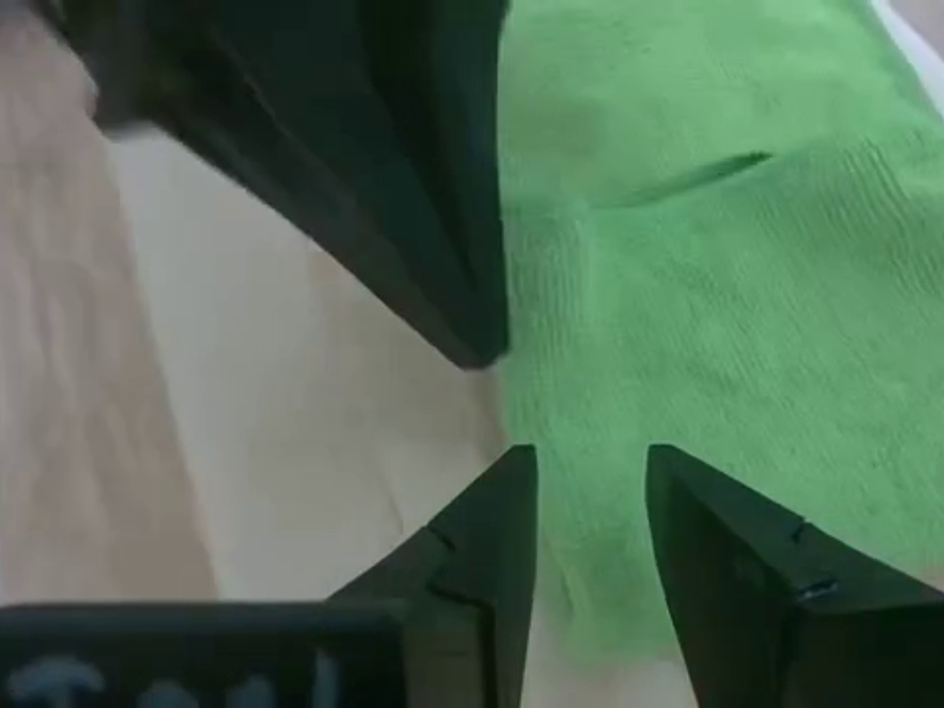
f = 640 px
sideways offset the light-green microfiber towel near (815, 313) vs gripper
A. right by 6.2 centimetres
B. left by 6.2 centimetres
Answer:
A
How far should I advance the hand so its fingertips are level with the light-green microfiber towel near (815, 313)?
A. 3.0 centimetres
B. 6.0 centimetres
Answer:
B
